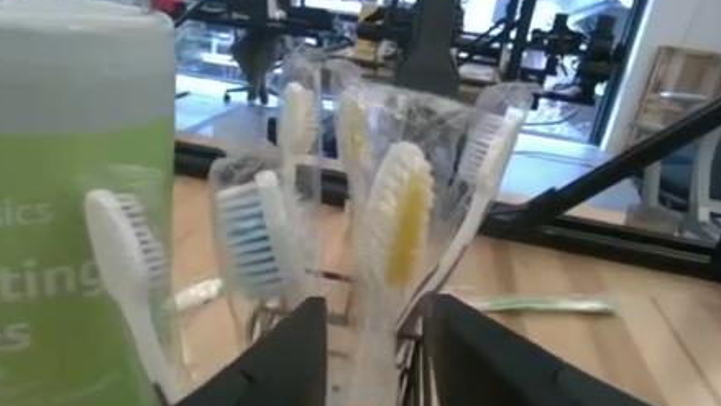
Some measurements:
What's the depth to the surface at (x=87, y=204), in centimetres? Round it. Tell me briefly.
Relative to the camera, the surface at (x=87, y=204) sits at a depth of 14 centimetres.
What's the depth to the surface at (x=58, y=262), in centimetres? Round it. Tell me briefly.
Relative to the camera, the surface at (x=58, y=262) sits at a depth of 15 centimetres.
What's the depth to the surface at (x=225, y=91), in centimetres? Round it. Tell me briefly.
Relative to the camera, the surface at (x=225, y=91) sits at a depth of 423 centimetres.
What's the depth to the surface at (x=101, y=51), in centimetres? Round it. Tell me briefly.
Relative to the camera, the surface at (x=101, y=51) sits at a depth of 14 centimetres.
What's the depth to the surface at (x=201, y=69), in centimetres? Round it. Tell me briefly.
Relative to the camera, the surface at (x=201, y=69) sits at a depth of 431 centimetres.
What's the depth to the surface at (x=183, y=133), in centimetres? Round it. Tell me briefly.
Relative to the camera, the surface at (x=183, y=133) sits at a depth of 79 centimetres.
